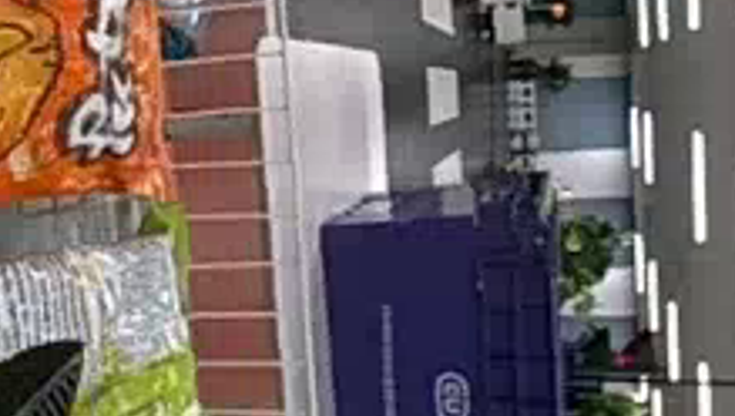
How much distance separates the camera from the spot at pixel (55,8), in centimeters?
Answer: About 24 centimetres
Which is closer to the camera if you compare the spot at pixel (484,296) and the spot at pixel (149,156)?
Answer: The spot at pixel (149,156)
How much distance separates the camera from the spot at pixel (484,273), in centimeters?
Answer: About 99 centimetres
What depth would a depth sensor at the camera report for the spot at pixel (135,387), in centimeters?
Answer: About 30 centimetres
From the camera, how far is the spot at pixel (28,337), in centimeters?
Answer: About 25 centimetres
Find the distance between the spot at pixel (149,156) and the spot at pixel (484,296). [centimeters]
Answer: About 72 centimetres
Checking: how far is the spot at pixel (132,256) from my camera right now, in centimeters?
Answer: About 31 centimetres
